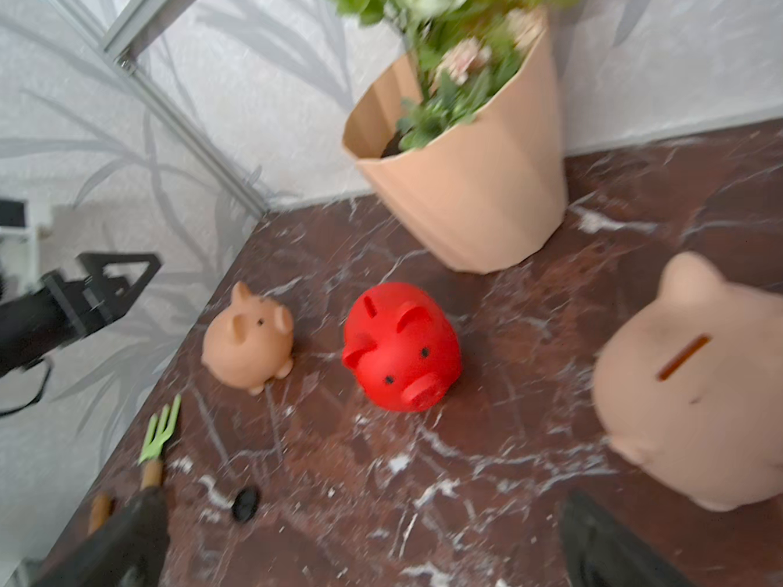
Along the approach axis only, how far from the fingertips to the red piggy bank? 20.5 cm
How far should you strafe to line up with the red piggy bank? 3.1 cm to the right
